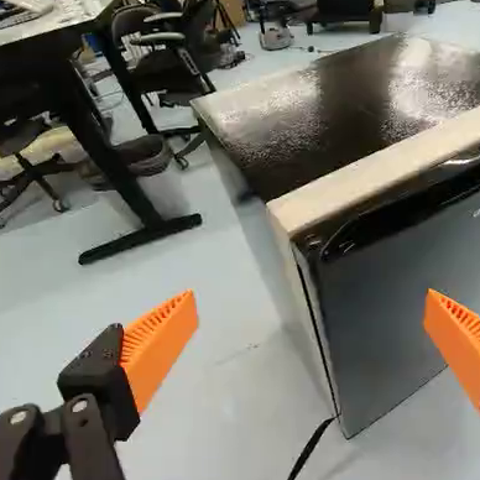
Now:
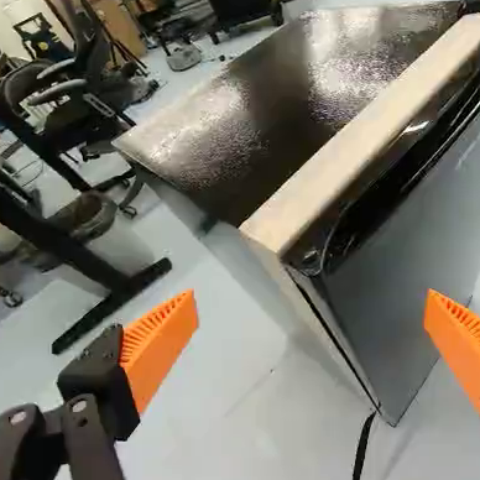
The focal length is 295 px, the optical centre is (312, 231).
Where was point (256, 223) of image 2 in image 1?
[280, 204]
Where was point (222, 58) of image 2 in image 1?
[310, 49]
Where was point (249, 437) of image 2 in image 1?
[216, 396]
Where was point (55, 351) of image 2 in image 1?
[80, 262]
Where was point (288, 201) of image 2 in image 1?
[314, 195]
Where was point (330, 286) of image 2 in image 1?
[323, 274]
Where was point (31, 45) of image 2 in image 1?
out of view
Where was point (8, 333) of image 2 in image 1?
[47, 232]
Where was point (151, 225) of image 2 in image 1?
[196, 181]
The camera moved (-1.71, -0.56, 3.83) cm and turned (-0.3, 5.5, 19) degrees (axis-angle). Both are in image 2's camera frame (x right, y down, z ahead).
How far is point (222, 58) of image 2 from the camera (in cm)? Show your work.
Same point in image 1: (310, 49)
Lens distortion: small
Without the rotation = (310, 49) rotated by (0.3, -5.5, -19) degrees = (221, 60)
Disparity in y = 60 - 58 = 2 px, too small to triangulate
Estimated depth ~ 324.7 cm
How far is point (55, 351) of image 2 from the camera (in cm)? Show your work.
Same point in image 1: (80, 262)
Lens distortion: too large to triangulate
Estimated depth ~ 122.7 cm
